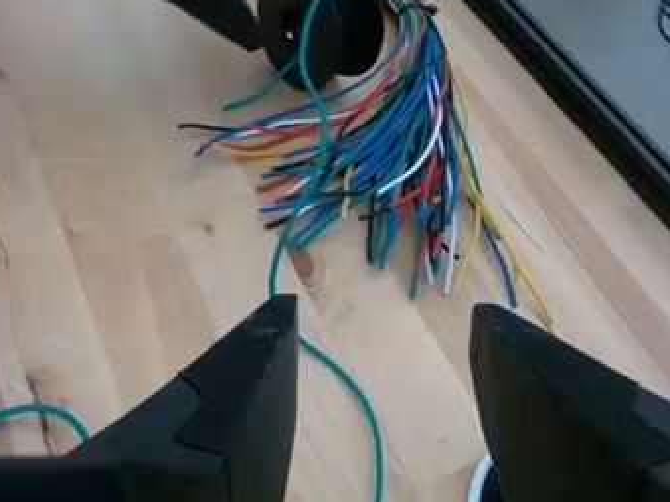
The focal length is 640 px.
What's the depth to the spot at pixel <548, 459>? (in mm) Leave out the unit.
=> 78
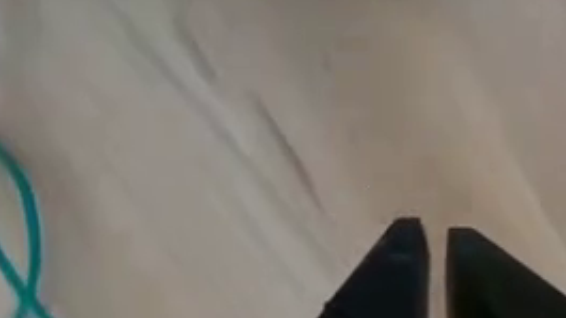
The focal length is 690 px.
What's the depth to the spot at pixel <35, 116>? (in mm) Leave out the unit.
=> 167
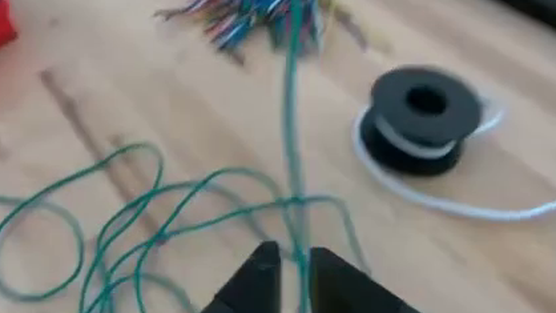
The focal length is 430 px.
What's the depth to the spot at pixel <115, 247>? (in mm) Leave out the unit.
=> 244
